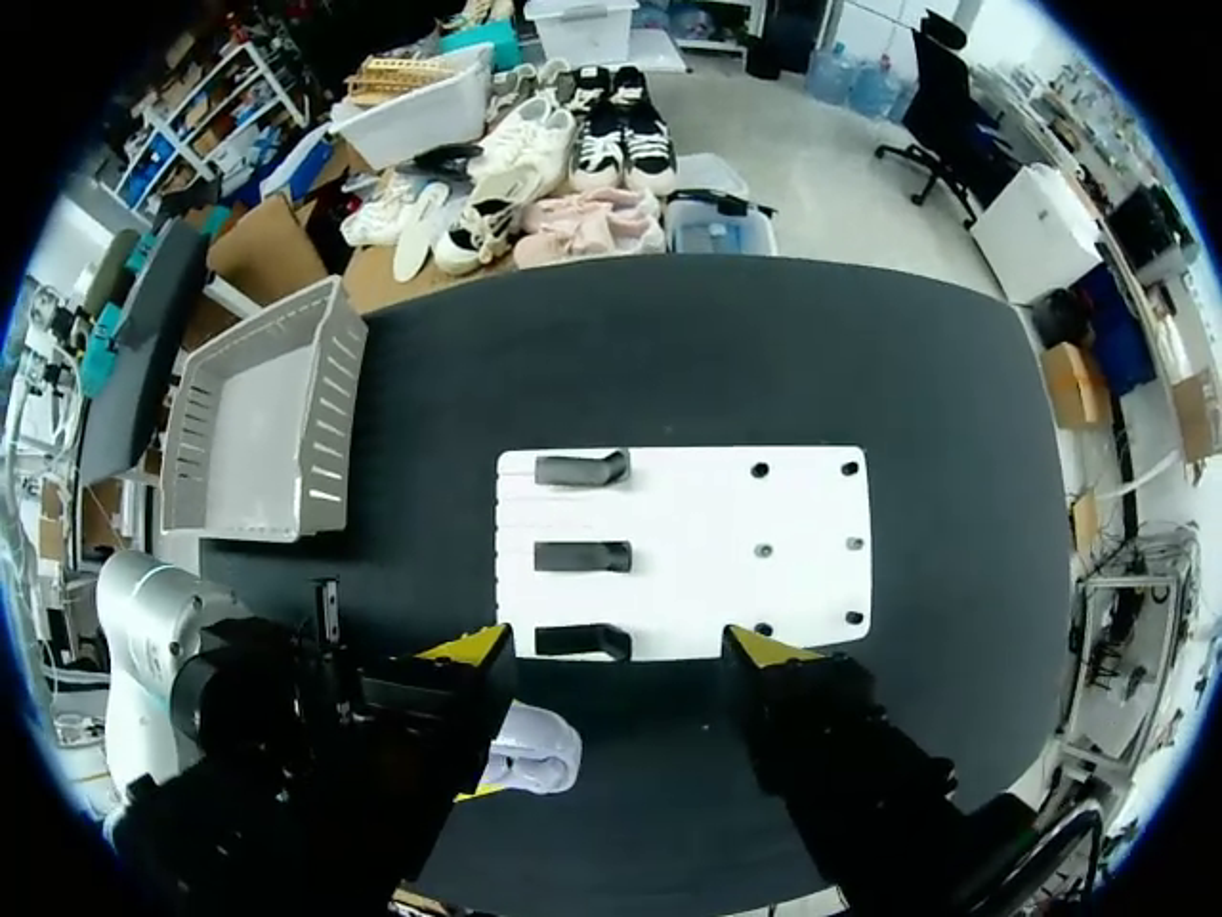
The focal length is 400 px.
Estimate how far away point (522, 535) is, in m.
0.297
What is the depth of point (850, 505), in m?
0.288
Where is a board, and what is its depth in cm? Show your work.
Position in the image: (802, 554)
Edges: (681, 447), (684, 659)
Apparent size = √((684 - 681)² + (659 - 447)²) = 212 px
Actual size ≈ 16.1 cm
Depth = focal length × actual size / apparent size = 400 × 16.1 / 212 = 30.4 cm
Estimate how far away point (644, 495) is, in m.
0.298
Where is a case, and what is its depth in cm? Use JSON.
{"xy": [531, 747], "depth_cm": 12.2}
